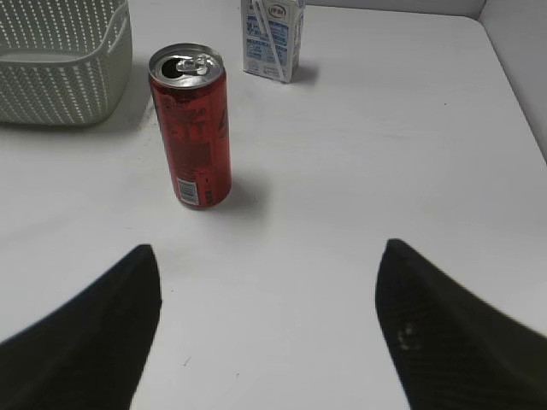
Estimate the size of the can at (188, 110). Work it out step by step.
Physical span: about 14.1 cm
Opposite edges: (185, 43), (194, 206)
Span in the image = sqrt((194 - 185)^2 + (206 - 43)^2) = 163 px
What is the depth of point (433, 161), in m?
0.437
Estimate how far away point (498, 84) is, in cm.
52.1
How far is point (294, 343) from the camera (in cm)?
31.3
